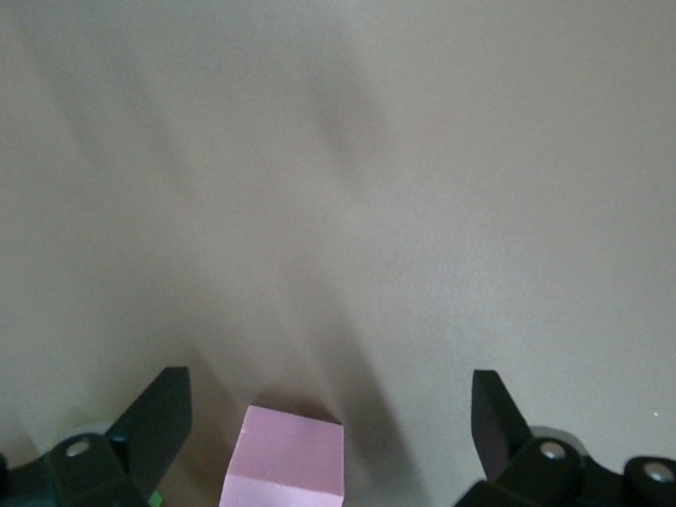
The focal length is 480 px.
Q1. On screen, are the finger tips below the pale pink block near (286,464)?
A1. no

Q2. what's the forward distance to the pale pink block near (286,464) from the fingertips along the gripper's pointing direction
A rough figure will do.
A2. ~0.09 m

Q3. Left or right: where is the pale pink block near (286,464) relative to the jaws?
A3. left

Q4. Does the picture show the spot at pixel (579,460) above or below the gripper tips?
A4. below

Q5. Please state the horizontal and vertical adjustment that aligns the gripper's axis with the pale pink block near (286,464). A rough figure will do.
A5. 0.03 m to the left, then 0.08 m down

